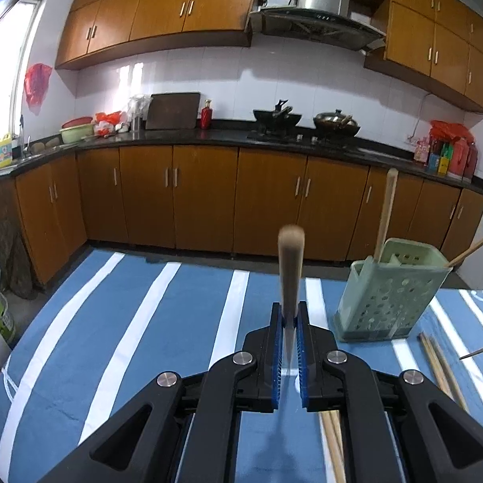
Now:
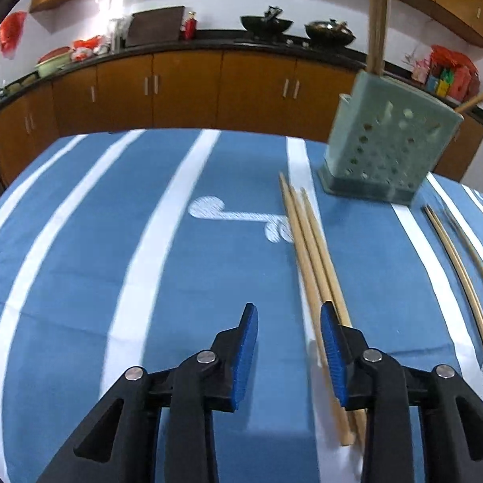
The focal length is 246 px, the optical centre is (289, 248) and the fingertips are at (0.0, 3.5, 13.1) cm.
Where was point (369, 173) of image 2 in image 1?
[375, 320]
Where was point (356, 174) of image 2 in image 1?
[364, 326]
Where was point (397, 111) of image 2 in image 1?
[396, 282]
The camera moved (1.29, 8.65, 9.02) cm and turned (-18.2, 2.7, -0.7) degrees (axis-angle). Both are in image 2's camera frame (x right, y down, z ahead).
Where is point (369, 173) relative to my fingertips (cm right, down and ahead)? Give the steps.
Same point in image 1: (375, 320)
Lens distortion: too large to triangulate
Estimated depth ≈ 26.1 cm
Right of the camera ≈ 9.0 cm
Down from the camera ≈ -8.5 cm
From the fingertips = (right, down, depth) - fingertips = (9.0, -8.5, 26.1) - (0.0, 3.5, 13.1) = (9.0, -12.0, 13.0) cm
Between the fingers? no
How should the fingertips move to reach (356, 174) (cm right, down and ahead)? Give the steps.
Same point in image 1: (364, 326)
Lens distortion: too large to triangulate
Estimated depth ≈ 26.1 cm
Right of the camera ≈ 7.5 cm
Down from the camera ≈ -8.3 cm
From the fingertips = (right, down, depth) - fingertips = (7.5, -8.3, 26.1) - (0.0, 3.5, 13.1) = (7.5, -11.8, 13.0) cm
Between the fingers? no
